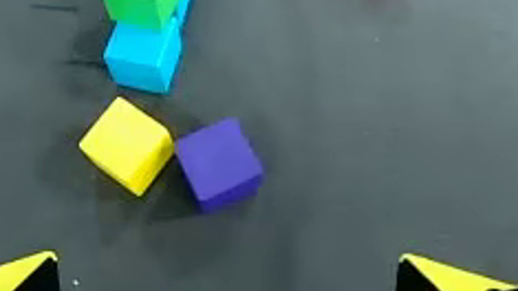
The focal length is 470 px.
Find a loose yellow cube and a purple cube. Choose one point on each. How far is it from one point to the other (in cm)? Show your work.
Loose yellow cube: pixel (126, 144), depth ≈ 20.4 cm
Purple cube: pixel (219, 162), depth ≈ 20.0 cm
Offset in the image plane ≈ 4.2 cm
Depth offset = 20.4 - 20.0 = 0.4 cm
Distance = sqrt(offset in the image plane^2 + depth offset^2) = sqrt(4.2^2 + 0.4^2) = 4.2 cm
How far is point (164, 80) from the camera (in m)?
0.233
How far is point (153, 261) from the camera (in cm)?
20.8
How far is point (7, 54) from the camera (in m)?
0.260
